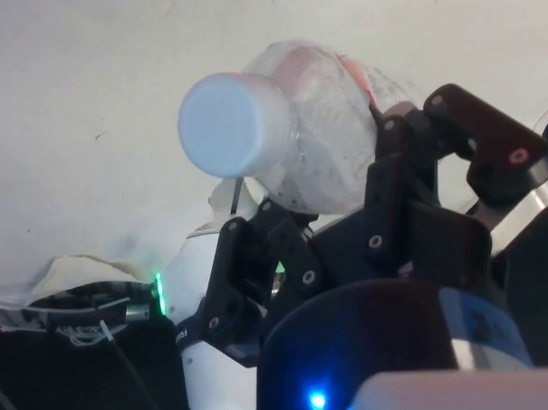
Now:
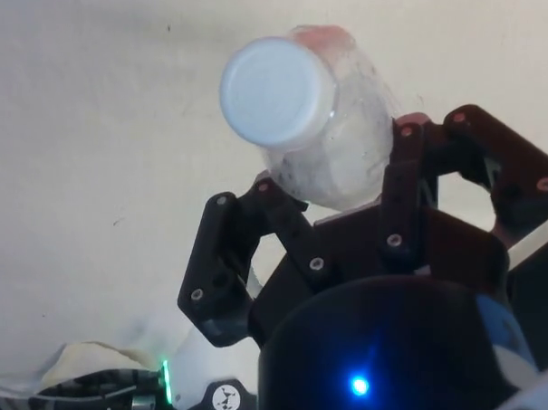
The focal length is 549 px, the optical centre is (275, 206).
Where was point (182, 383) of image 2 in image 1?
[175, 295]
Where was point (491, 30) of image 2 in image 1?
out of view
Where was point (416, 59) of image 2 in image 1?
out of view
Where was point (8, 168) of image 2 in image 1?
out of view
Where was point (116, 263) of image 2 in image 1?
[102, 178]
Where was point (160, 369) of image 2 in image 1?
[153, 282]
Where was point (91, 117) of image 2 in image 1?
[63, 17]
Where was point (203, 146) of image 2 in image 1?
[191, 51]
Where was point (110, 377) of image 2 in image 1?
[102, 288]
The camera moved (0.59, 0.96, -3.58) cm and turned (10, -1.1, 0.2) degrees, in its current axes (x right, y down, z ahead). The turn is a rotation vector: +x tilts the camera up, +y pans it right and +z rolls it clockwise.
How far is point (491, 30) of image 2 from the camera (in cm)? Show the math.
Match in image 1: out of view, so can't triangulate
Depth by eye ~ 49.8 cm
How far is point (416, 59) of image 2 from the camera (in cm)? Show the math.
Match in image 1: out of view, so can't triangulate
Depth by eye ~ 50.6 cm
